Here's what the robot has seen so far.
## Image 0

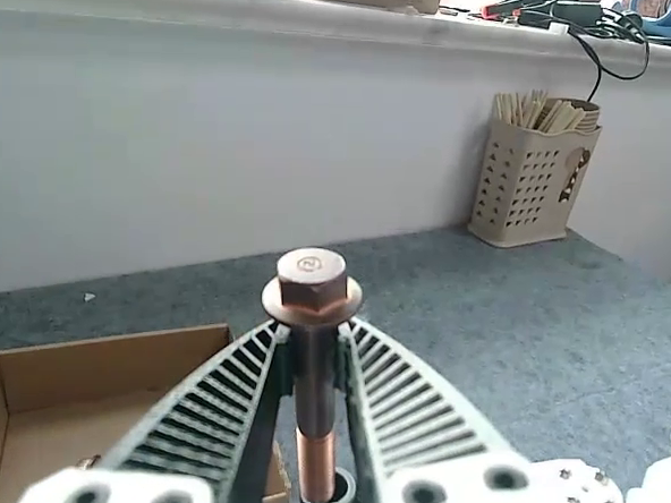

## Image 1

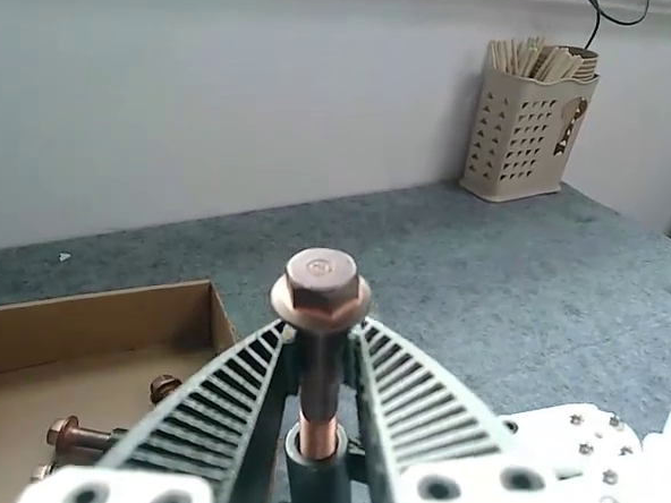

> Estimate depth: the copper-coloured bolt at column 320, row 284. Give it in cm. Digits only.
11.0
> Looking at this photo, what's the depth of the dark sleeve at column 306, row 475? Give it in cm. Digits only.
14.0
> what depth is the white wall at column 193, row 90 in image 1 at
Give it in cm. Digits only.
46.3
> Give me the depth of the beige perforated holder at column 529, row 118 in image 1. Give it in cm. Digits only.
62.2
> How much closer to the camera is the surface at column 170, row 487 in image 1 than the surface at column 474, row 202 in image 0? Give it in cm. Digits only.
64.2
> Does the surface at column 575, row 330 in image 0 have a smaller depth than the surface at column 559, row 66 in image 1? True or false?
true
